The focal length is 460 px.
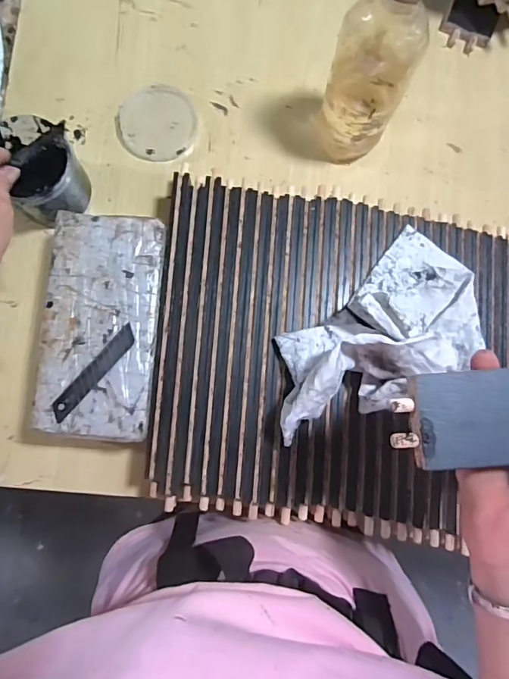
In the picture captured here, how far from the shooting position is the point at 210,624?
251mm

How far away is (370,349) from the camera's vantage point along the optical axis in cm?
38.2

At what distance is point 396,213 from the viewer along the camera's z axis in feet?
1.495

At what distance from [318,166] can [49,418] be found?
378 millimetres

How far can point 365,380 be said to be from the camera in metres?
0.413

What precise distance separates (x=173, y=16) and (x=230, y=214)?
27.0cm

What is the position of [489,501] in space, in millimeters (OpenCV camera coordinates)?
(135, 93, 266)

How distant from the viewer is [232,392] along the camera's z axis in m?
0.424

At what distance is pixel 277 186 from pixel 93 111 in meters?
0.227

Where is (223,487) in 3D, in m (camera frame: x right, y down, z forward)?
(-0.027, 0.132, 0.414)

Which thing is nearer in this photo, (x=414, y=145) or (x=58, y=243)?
(x=58, y=243)

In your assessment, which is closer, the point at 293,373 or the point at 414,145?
the point at 293,373

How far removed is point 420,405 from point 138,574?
298 millimetres

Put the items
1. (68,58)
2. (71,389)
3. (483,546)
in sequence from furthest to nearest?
(68,58) > (71,389) > (483,546)

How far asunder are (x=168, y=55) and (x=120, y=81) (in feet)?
0.203

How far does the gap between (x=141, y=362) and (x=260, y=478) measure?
0.488ft

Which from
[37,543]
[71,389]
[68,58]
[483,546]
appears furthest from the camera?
[37,543]

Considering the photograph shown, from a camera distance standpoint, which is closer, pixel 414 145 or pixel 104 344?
pixel 104 344

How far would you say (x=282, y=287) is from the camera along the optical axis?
44.0 centimetres

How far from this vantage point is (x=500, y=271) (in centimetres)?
45.6

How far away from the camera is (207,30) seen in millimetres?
528

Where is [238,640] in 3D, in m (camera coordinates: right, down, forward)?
(-0.008, 0.162, 0.250)

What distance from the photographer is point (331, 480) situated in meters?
0.416
